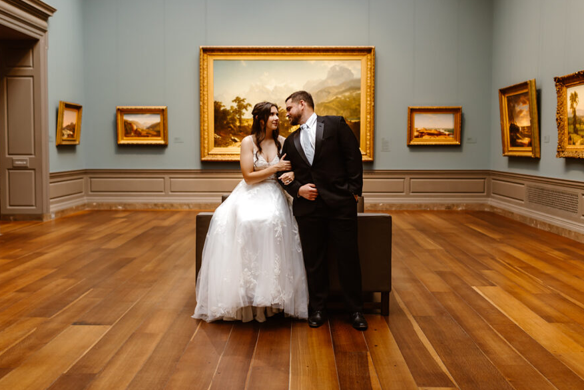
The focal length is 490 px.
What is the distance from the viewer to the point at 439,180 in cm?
1302

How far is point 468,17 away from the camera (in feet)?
41.6

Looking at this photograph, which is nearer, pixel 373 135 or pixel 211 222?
pixel 211 222

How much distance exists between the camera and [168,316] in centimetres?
493

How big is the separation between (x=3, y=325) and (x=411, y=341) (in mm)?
3718

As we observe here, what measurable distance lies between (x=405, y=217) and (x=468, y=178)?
2.60 meters

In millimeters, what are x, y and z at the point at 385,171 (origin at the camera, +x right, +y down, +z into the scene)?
(2459, -618, 12966)

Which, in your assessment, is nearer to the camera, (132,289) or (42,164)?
(132,289)

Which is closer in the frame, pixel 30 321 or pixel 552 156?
pixel 30 321

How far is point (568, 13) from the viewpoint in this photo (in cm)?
907

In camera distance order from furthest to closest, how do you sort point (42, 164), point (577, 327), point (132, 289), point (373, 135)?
1. point (373, 135)
2. point (42, 164)
3. point (132, 289)
4. point (577, 327)

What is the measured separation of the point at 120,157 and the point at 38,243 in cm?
505

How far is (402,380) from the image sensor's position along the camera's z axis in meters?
3.54

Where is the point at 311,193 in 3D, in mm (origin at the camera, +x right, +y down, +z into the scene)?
(181, -20, 4623)

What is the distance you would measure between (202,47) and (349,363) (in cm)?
1044

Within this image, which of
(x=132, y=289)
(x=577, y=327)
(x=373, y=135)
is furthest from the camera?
(x=373, y=135)

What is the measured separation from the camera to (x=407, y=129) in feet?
42.3

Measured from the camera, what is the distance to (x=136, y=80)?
42.3 feet

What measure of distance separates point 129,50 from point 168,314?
384 inches

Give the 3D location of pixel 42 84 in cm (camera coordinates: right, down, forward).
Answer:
(-550, -243, 1073)

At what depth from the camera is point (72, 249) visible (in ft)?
26.0

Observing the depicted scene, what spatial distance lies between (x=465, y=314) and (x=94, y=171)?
10.9 meters

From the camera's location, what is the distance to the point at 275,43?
12736 mm
